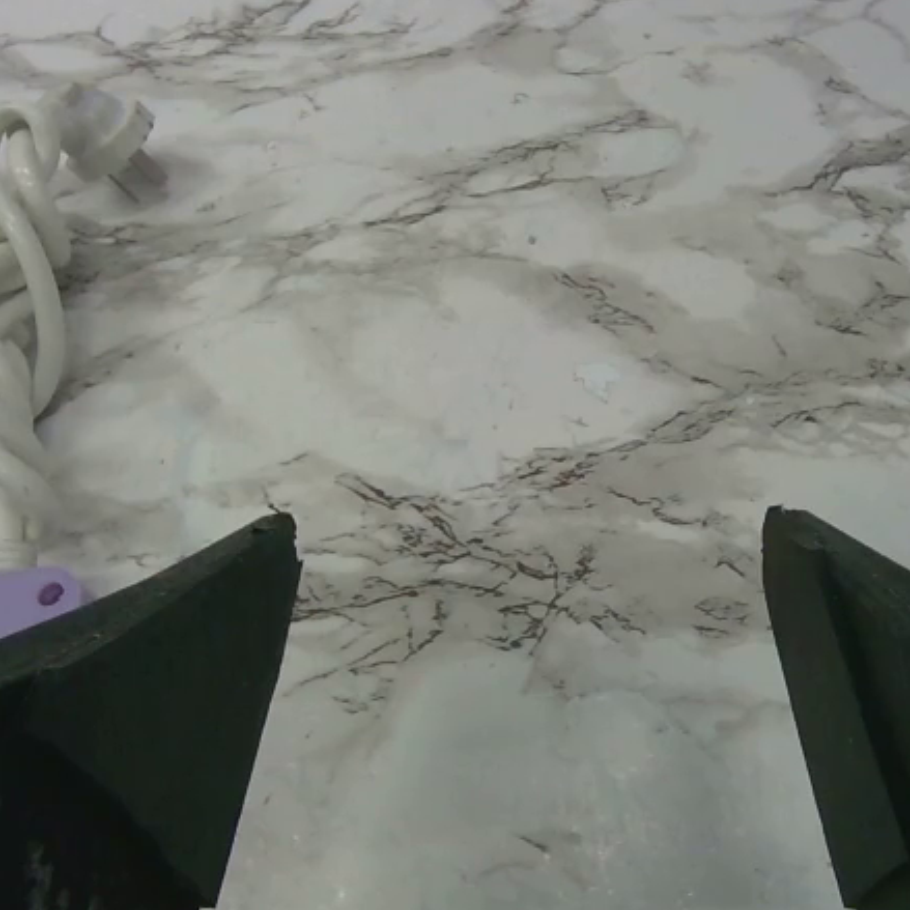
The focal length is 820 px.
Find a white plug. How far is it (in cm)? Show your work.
Location: (104, 127)
Edges: (87, 85), (135, 200)
Size in pixels = sqrt((135 - 87)^2 + (200 - 85)^2) = 125 px
Actual size: about 4.3 cm
Distance = focal length * actual size / size in pixels = 820 * 4.3 / 125 = 28.2 cm
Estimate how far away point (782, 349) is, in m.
0.269
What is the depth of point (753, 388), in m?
0.261
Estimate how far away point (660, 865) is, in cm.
18.7
